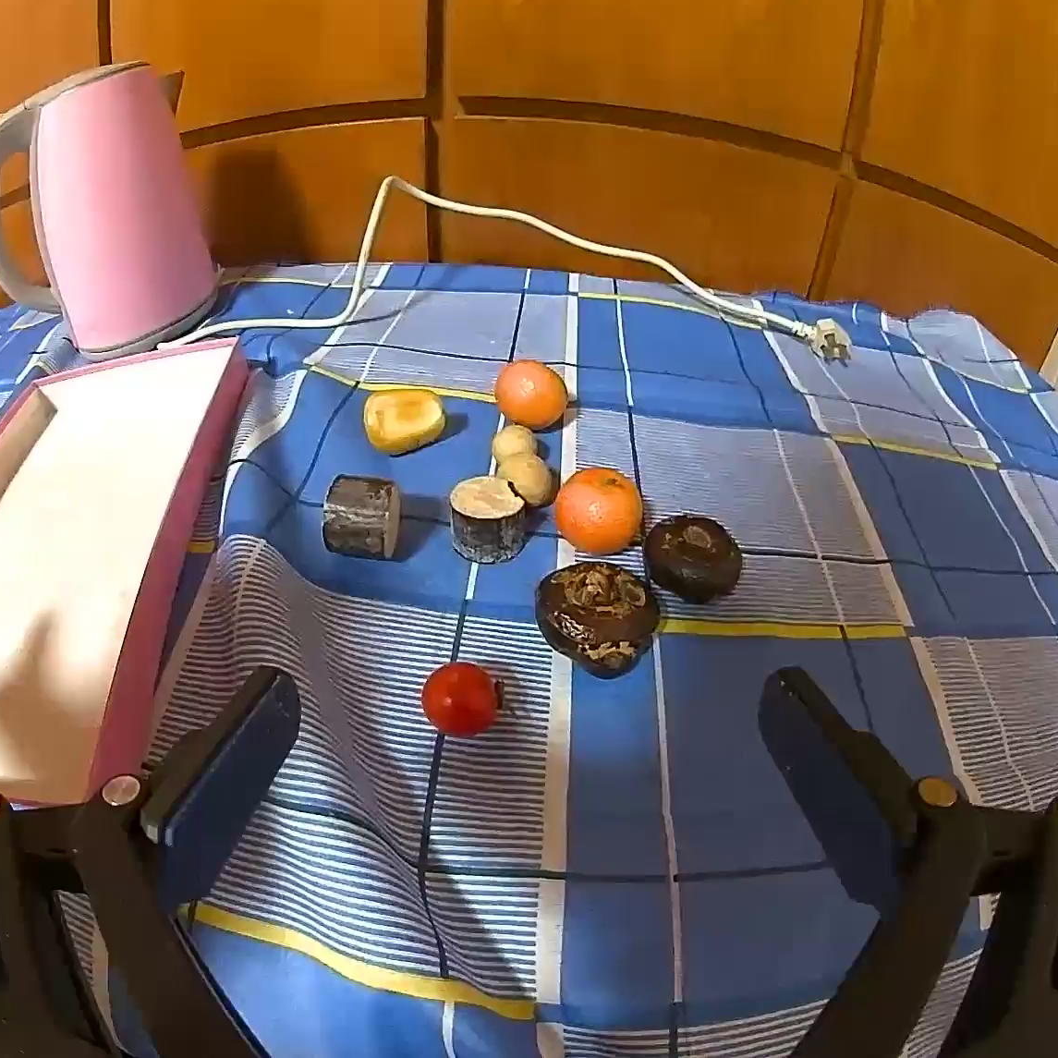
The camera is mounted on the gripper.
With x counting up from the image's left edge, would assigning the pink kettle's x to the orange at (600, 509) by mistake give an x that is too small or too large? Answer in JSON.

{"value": "too small"}

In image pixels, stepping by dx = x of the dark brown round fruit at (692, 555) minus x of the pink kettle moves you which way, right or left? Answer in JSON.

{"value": "right"}

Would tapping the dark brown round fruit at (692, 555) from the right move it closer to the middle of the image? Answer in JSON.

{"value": "yes"}

